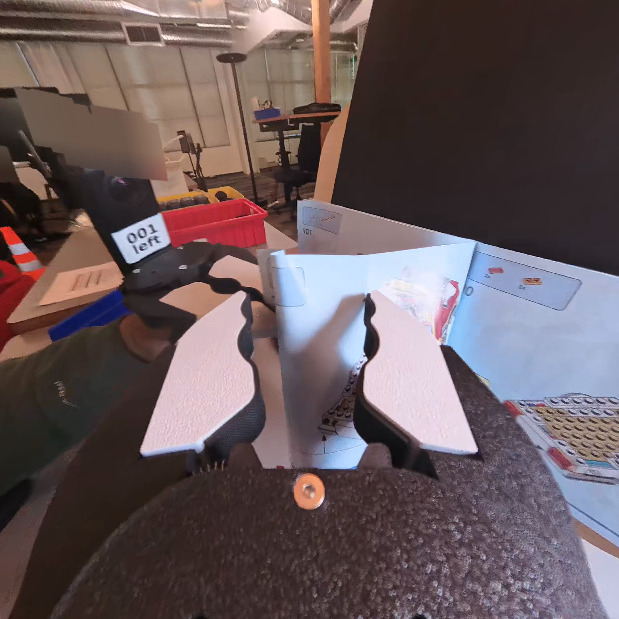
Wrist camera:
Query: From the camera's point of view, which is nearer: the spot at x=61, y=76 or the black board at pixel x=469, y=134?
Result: the black board at pixel x=469, y=134
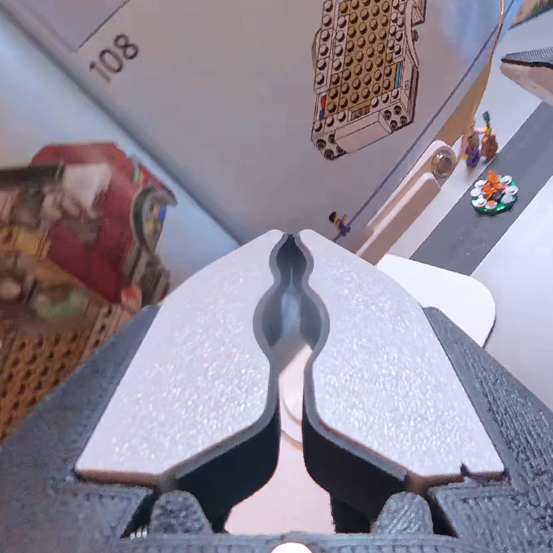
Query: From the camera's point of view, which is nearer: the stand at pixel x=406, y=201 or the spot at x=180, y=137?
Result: the spot at x=180, y=137
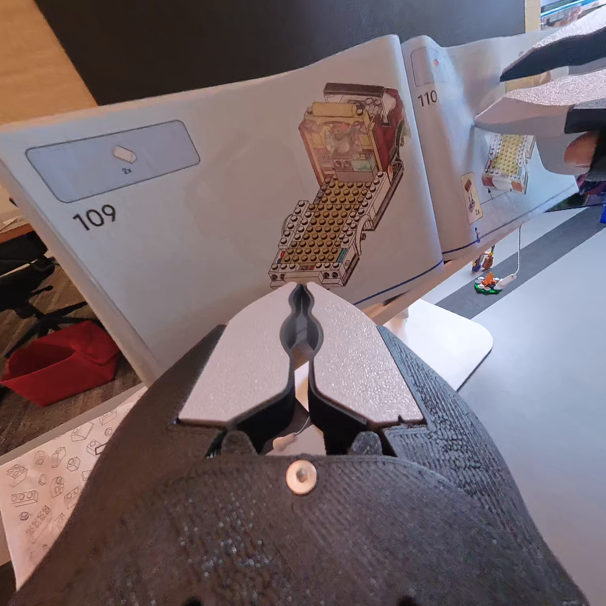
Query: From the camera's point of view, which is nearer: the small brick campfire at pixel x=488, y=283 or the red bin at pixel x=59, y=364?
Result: the small brick campfire
